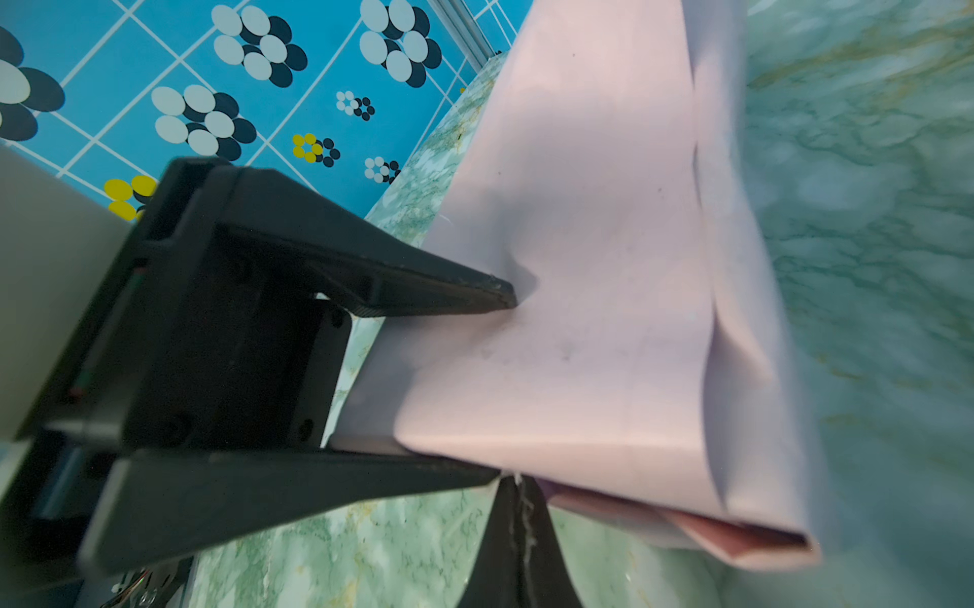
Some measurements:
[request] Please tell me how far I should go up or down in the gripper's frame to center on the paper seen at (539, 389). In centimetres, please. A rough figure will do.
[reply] Looks like 4 cm up.
